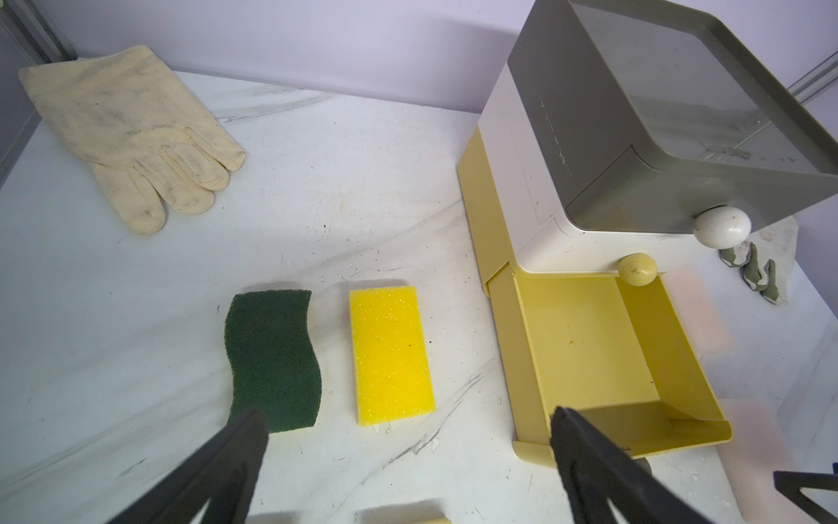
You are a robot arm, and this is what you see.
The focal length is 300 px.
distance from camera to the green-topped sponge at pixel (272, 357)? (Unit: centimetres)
Roughly 24.9 cm.
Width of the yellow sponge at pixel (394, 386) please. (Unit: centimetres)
I'd estimate 6.7 cm.
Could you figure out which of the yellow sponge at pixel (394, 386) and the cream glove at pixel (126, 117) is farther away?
The cream glove is the more distant one.
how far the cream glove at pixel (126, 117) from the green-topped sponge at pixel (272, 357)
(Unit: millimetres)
The distance is about 316 mm.
